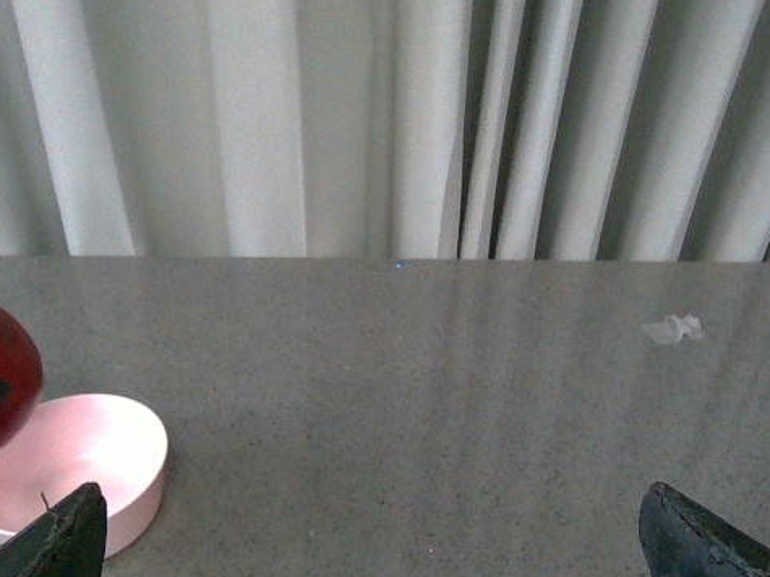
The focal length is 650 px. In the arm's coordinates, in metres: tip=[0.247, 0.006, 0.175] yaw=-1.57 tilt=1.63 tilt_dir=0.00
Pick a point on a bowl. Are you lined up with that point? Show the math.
Bowl: at (86, 464)
Where the gripper would land if lowered vertically: below the picture
Offset right in the picture ≈ -0.172 m
Offset up in the picture ≈ 0.276 m
Picture right, in the arm's axes = (cos(yaw), sin(yaw)) = (cos(-1.57), sin(-1.57)) = (0.001, -1.000)
Picture up, in the arm's axes = (-sin(yaw), cos(yaw)) = (1.000, 0.001)
Move = offset right × picture right + offset up × picture up = -0.172 × (0.001, -1.000) + 0.276 × (1.000, 0.001) = (0.276, 0.172) m
Goal = tip + move = (0.247, 0.006) + (0.276, 0.172) = (0.523, 0.178) m
Length of the move = √(0.276² + 0.172²) = 0.325 m
Lined up (within 0.02 m)? 0.325 ≥ 0.02, so no
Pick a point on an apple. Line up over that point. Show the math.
Apple: at (2, 347)
Where the gripper would land if lowered vertically: below the picture
Offset right in the picture ≈ -0.163 m
Offset up in the picture ≈ 0.198 m
Picture right, in the arm's axes = (cos(yaw), sin(yaw)) = (cos(-1.57), sin(-1.57)) = (0.001, -1.000)
Picture up, in the arm's axes = (-sin(yaw), cos(yaw)) = (1.000, 0.001)
Move = offset right × picture right + offset up × picture up = -0.163 × (0.001, -1.000) + 0.198 × (1.000, 0.001) = (0.198, 0.163) m
Goal = tip + move = (0.247, 0.006) + (0.198, 0.163) = (0.445, 0.169) m
Length of the move = √(0.198² + 0.163²) = 0.256 m
Already lined up (within 0.02 m)? 0.256 ≥ 0.02, so no
